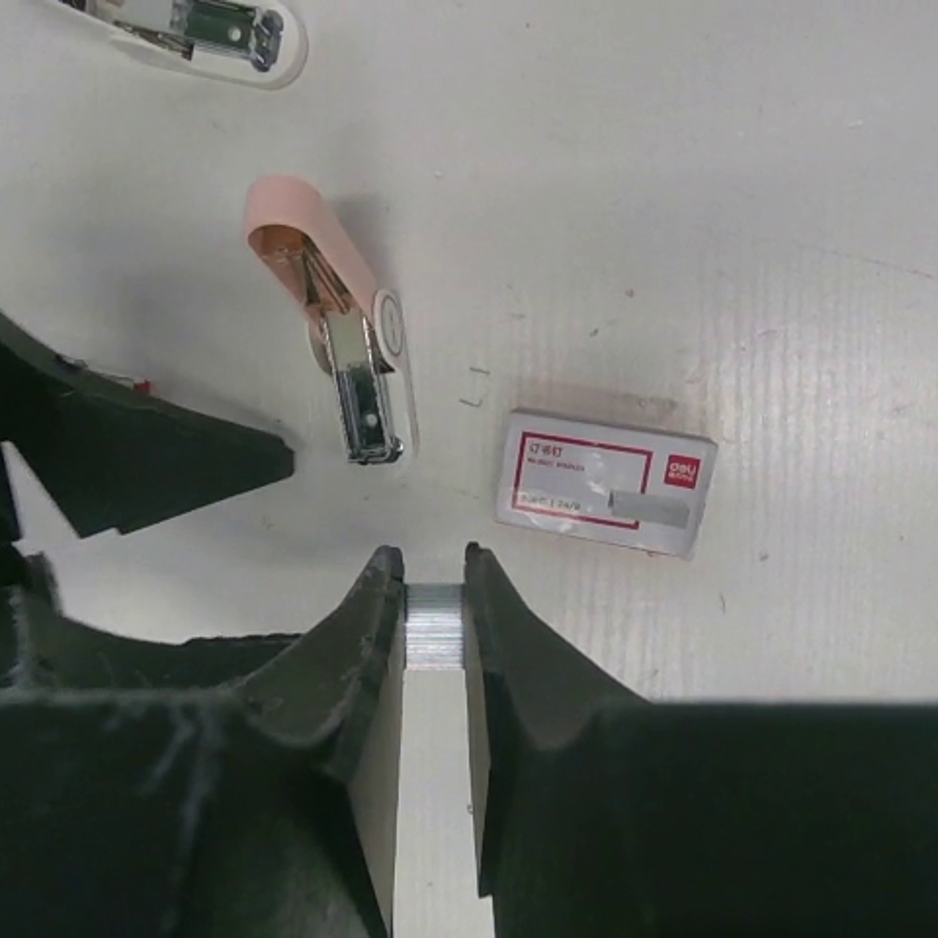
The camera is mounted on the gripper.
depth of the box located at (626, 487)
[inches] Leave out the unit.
9.8
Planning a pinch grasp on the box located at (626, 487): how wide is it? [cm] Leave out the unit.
3.8
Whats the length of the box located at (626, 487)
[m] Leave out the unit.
0.066
